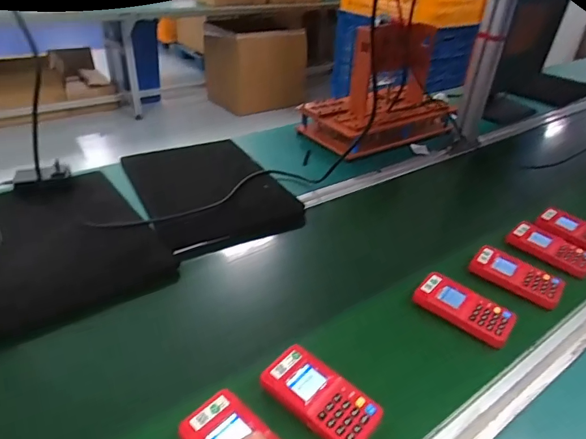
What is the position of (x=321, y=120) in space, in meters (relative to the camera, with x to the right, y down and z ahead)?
(0.067, -0.232, 1.027)

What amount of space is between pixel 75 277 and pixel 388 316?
0.83m

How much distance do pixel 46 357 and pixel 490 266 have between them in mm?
609

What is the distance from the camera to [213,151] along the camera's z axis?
951 millimetres

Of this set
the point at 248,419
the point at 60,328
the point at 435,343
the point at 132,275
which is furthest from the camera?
the point at 435,343

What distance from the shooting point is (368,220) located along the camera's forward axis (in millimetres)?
1242

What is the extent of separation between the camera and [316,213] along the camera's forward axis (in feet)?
4.02

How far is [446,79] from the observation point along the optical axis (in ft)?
7.93

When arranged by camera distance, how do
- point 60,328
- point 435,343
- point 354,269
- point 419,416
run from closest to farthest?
1. point 60,328
2. point 435,343
3. point 419,416
4. point 354,269

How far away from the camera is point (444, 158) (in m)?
1.06

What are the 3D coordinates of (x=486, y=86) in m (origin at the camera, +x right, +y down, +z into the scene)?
(0.441, -0.302, 1.002)

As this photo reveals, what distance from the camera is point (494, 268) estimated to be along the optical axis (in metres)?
0.65

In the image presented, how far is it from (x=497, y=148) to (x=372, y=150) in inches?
11.07

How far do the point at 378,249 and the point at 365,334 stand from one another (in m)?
0.24

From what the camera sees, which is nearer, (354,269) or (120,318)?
(120,318)

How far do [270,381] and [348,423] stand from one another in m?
0.09

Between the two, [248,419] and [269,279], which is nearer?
[248,419]

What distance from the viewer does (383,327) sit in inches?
47.12

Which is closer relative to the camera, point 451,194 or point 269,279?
point 451,194

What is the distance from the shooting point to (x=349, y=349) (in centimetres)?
125.7

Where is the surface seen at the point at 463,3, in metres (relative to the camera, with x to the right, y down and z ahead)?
(0.810, -1.028, 2.090)

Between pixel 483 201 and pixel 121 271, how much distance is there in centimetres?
88.6

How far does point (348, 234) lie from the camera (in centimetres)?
127.6
